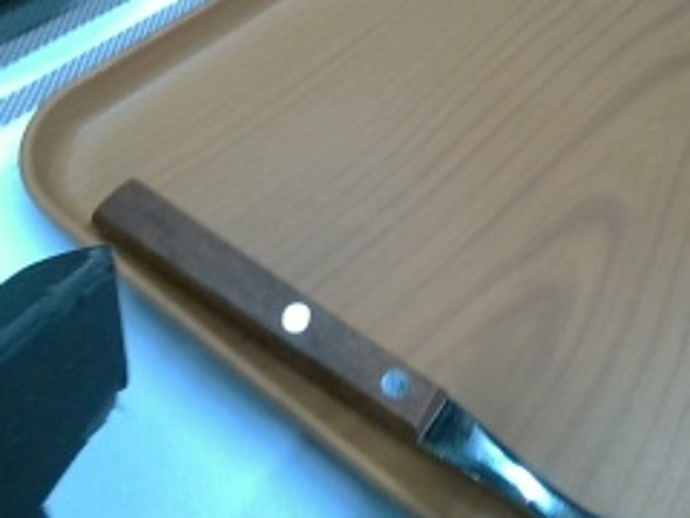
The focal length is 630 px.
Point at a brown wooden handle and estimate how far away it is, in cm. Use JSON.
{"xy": [162, 237], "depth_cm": 15.5}
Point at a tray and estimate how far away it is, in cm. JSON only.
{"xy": [567, 87], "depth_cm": 22.2}
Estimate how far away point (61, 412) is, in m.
0.071
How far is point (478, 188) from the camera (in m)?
0.189
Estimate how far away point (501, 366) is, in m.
0.156
